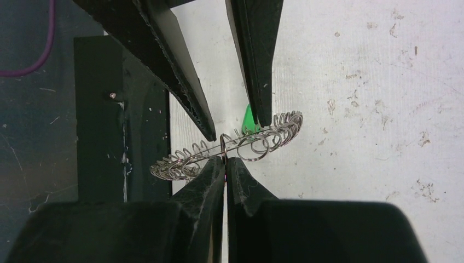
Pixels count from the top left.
What's the lateral misalignment of the green key relative to the jaws? Use mm. Digits only. Use signs: + is right.
29
How much approach distance remains between the fingertips and the green key? Use mm. Digits only.
135
